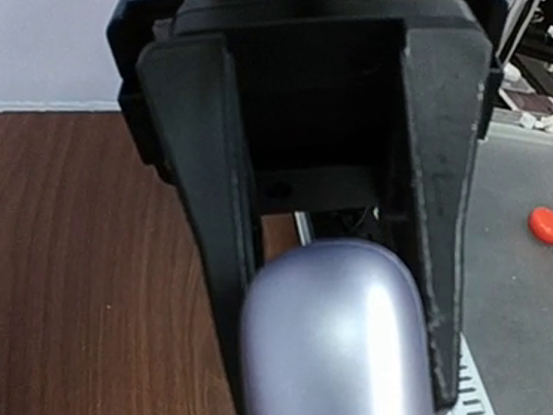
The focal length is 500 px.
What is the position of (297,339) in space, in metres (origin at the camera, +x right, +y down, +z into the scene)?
(0.003, 0.018, 0.066)

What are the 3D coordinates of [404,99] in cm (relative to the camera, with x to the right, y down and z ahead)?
(2.5, -2.2, 9.8)

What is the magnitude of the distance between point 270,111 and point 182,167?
4.1cm

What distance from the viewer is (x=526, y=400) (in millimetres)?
374

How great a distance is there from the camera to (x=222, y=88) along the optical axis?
0.324 ft

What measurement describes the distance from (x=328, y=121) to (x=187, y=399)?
27.2 cm

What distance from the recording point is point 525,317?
44.4 centimetres

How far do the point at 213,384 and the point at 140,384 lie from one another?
0.05 m

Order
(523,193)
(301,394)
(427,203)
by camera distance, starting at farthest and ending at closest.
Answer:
(523,193) → (427,203) → (301,394)

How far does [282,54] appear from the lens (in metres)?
0.11

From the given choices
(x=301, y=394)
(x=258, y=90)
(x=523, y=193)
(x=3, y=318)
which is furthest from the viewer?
(x=523, y=193)

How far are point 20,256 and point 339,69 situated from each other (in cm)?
37.7

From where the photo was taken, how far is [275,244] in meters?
0.46

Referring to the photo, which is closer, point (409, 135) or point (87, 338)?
point (409, 135)

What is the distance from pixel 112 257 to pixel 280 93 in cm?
33.6

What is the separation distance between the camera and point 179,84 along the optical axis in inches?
3.93

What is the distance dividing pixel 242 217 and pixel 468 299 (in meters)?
0.41

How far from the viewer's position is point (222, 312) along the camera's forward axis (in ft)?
0.28

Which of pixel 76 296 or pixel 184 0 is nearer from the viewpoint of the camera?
pixel 184 0

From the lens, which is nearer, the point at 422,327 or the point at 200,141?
the point at 422,327

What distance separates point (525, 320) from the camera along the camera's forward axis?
44.1 centimetres

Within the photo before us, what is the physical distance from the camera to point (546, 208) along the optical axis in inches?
22.87

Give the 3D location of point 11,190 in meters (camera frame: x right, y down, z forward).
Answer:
(-0.260, -0.021, 0.448)
